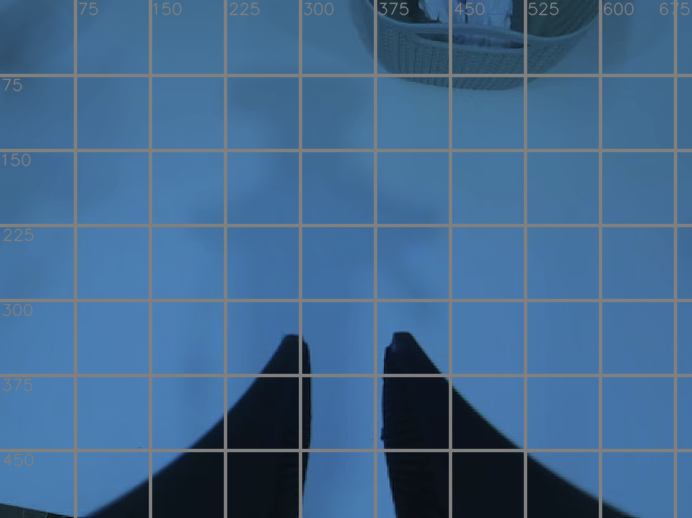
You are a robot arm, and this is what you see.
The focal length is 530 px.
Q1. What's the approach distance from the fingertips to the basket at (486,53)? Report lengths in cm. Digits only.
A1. 23.8

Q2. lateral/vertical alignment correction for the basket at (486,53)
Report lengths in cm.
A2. right 9.2; up 4.2

